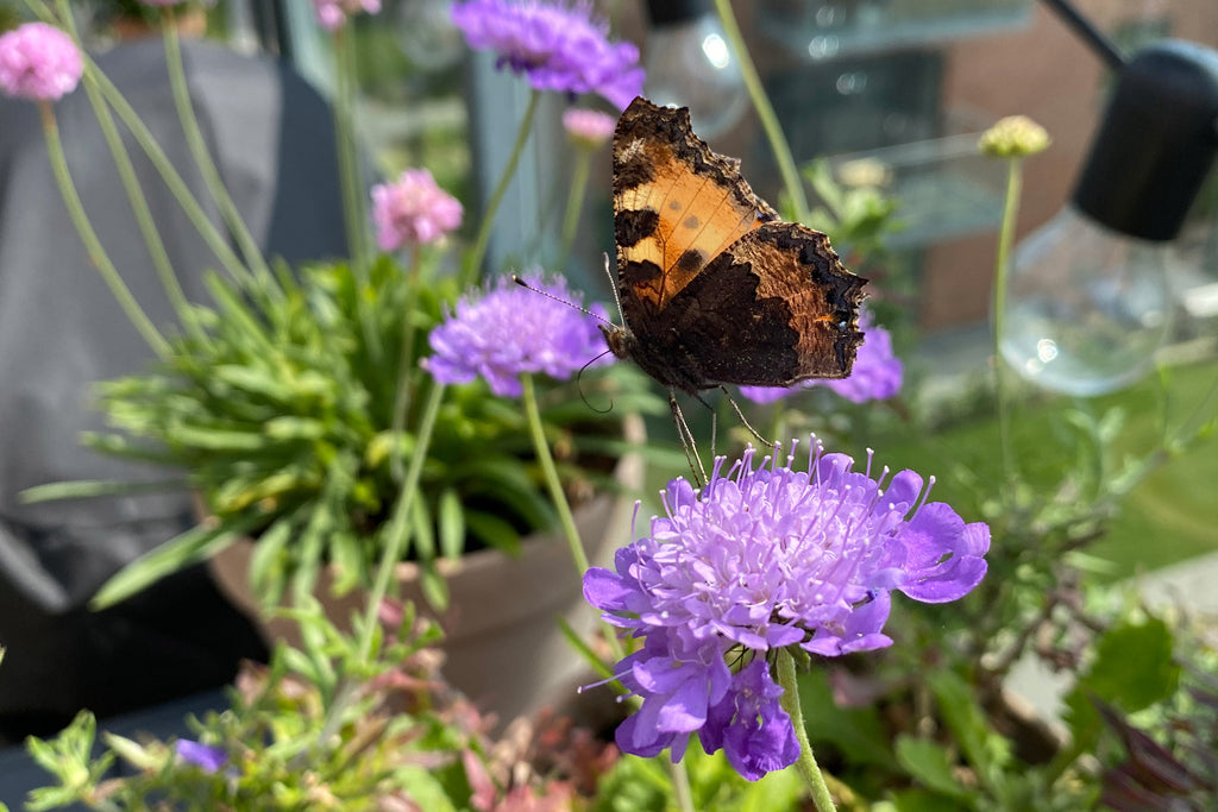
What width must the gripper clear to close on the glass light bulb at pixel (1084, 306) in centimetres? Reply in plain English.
I'd put it at 4.9 centimetres.
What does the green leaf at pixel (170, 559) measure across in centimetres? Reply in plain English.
Just about 1.1 centimetres.
